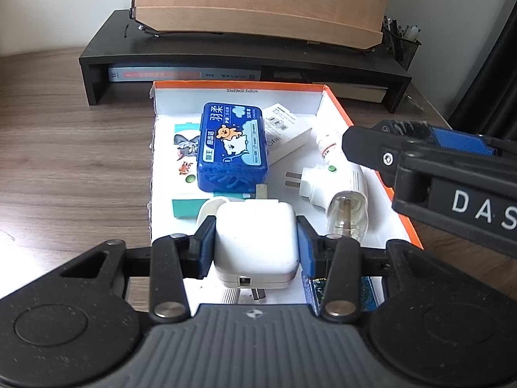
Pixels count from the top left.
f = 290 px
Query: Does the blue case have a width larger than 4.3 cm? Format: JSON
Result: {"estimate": true}
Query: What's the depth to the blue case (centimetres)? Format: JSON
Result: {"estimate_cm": 24.6}
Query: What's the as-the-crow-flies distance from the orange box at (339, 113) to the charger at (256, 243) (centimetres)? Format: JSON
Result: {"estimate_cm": 26.8}
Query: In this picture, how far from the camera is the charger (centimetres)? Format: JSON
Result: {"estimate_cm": 12.6}
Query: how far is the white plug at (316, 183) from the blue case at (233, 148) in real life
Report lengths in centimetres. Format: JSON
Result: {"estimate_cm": 8.7}
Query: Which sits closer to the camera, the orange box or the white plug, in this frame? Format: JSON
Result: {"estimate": "white plug"}
